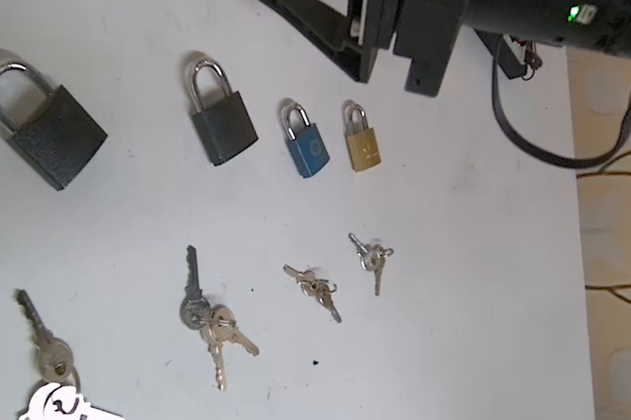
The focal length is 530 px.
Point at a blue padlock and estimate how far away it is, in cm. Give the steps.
Position in the image: (307, 148)
Edges: (288, 103), (317, 171)
Apparent span = √((317 - 288)² + (171 - 103)²) = 74 px
Actual span ≈ 4.4 cm
Depth = focal length · actual span / apparent span = 530 · 4.4 / 74 = 31.5 cm
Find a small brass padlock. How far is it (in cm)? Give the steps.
Position in the image: (360, 135)
Edges: (353, 102), (367, 168)
Apparent span = √((367 - 353)² + (168 - 102)²) = 67 px
Actual span ≈ 4.5 cm
Depth = focal length · actual span / apparent span = 530 · 4.5 / 67 = 35.6 cm
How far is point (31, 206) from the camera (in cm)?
22.2
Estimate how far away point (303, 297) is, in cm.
32.4
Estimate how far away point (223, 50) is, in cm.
29.9
